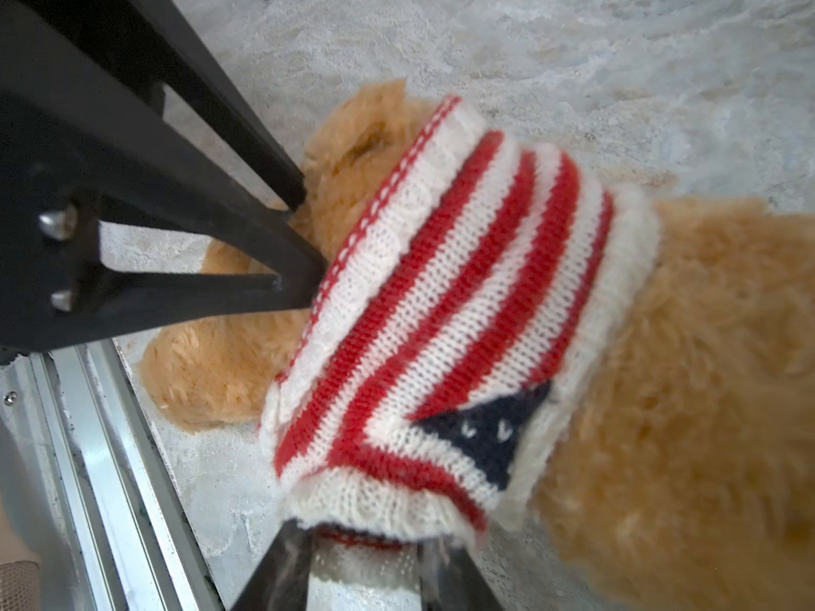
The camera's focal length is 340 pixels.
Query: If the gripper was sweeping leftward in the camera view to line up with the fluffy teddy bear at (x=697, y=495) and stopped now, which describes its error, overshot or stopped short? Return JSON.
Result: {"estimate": "overshot"}
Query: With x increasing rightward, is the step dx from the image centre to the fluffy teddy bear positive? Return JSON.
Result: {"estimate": "yes"}
